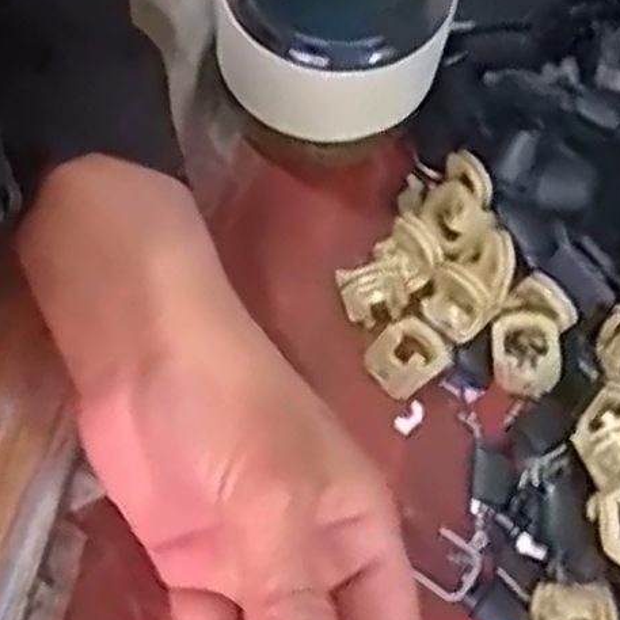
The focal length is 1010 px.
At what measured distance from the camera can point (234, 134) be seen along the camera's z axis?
372 mm

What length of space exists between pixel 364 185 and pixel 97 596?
0.168 m

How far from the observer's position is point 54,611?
0.312m

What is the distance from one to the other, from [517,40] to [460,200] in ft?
0.229

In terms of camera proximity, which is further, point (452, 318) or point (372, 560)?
point (452, 318)

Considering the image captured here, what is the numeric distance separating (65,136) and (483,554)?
0.594 feet

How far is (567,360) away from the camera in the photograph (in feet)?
1.137

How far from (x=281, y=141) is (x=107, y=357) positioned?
13.0cm

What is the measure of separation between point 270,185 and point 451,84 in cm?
7.6

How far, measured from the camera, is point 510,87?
365 millimetres

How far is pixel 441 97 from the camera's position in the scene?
1.215 feet

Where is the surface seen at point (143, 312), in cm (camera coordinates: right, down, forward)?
(-4.4, 0.1, 26.5)

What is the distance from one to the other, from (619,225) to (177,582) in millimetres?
184

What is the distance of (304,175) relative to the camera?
1.208 feet

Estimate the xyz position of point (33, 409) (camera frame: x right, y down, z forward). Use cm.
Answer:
(-8.7, 3.1, 31.8)

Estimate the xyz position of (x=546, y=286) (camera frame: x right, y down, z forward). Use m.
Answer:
(0.077, -0.008, 0.338)

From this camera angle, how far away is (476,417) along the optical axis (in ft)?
1.119

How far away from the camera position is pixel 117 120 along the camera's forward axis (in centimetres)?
28.9

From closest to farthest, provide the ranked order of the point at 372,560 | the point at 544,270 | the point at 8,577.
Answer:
the point at 372,560, the point at 8,577, the point at 544,270

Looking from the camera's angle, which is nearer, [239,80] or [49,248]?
[49,248]

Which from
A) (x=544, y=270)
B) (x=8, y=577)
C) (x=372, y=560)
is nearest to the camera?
(x=372, y=560)

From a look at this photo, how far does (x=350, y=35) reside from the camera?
31.3 cm
